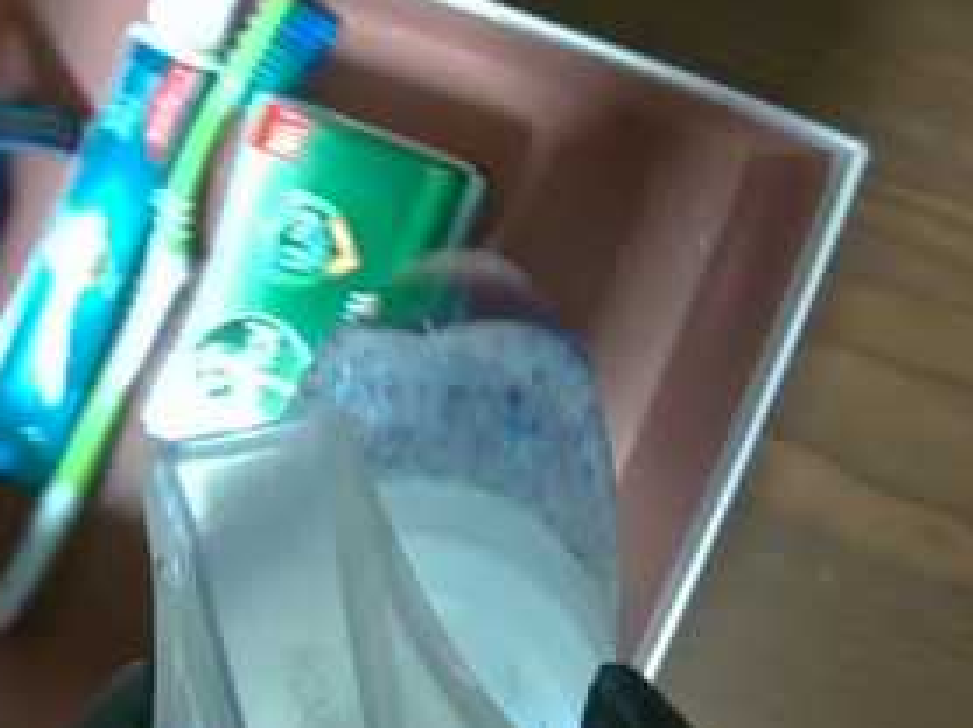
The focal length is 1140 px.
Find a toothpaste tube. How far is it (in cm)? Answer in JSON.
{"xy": [22, 397], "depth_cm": 29.1}
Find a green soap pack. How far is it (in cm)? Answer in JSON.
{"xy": [348, 201], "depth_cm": 25.6}
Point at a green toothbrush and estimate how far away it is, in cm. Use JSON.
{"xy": [288, 40], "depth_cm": 27.2}
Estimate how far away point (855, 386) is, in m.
0.276
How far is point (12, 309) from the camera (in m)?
0.289
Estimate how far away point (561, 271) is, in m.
0.280
